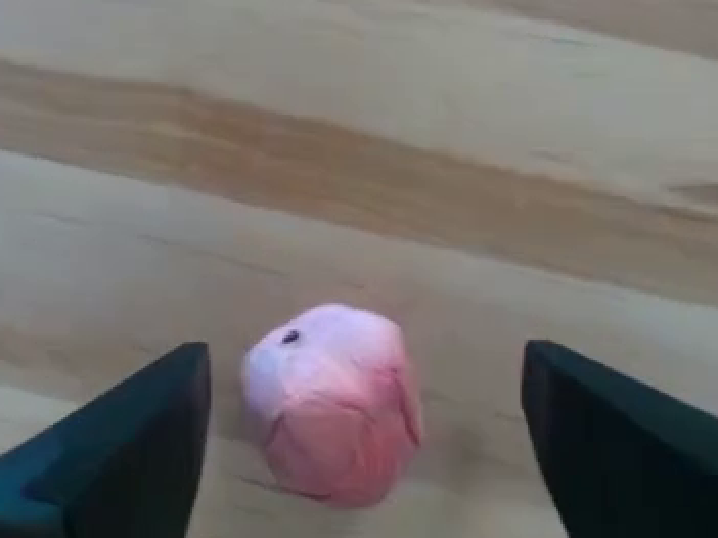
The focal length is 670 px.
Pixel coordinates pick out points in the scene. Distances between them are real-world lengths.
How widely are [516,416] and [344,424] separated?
41mm

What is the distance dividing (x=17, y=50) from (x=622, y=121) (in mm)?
113

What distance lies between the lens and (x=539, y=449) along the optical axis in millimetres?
103

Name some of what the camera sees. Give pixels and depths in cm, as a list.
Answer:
- small pale pink rounded fruit (332,404): 10.1 cm
- light wooden table (626,111): 12.5 cm

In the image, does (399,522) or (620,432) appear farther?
(399,522)

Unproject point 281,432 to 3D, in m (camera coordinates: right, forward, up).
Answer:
(-0.012, 0.101, -0.025)

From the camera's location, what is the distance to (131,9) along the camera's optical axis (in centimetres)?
11.9

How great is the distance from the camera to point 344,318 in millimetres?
109

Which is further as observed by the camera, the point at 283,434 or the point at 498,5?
the point at 498,5

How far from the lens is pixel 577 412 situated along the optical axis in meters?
0.090

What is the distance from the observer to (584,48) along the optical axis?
124mm

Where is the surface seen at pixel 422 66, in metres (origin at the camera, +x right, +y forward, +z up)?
(0.011, 0.122, 0.037)

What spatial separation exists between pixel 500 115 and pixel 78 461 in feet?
0.305

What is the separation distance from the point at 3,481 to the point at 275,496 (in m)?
0.072

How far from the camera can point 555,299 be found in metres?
0.126

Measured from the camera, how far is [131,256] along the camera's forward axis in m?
0.122

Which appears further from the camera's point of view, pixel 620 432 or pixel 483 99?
pixel 483 99

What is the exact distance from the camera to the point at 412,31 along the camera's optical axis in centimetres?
12.2
